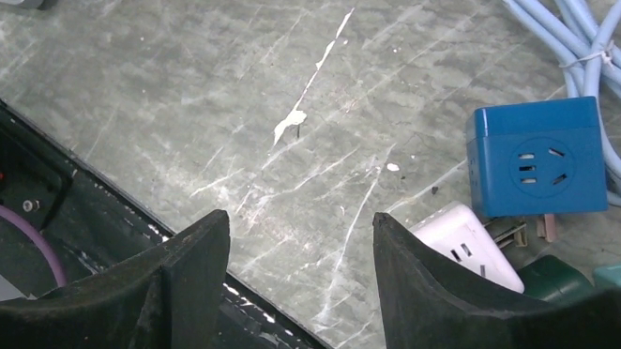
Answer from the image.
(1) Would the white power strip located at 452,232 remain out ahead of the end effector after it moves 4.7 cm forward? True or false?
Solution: false
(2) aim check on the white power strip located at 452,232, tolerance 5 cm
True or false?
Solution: false
